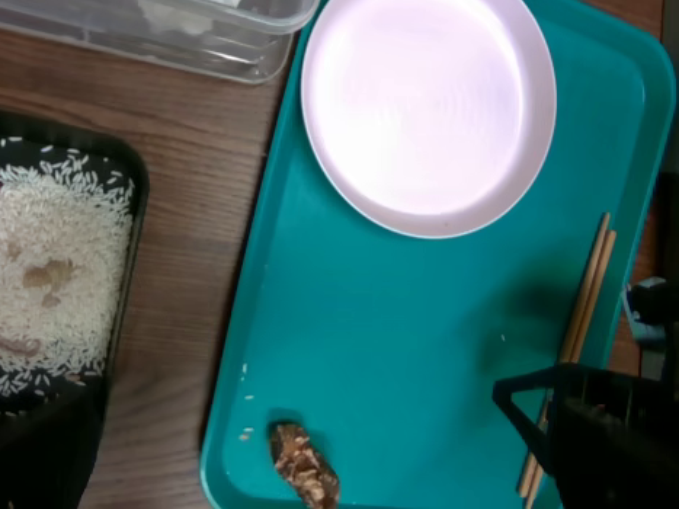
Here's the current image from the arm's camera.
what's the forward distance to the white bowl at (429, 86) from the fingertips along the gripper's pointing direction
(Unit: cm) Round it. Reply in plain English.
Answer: Projected onto the approach axis, the distance from the fingertips to the white bowl at (429, 86) comes to 27 cm.
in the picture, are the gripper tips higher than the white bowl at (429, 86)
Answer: No.
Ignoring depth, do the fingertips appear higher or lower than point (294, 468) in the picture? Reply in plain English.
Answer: The fingertips are higher in the picture.
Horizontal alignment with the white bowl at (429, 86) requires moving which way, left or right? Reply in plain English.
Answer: The white bowl at (429, 86) is positioned to the gripper's right.
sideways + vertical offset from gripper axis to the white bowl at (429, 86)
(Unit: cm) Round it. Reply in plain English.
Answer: In the end effector's frame, pointing the fingers straight at the white bowl at (429, 86) calls for a shift of 7 cm to the right and 3 cm up.
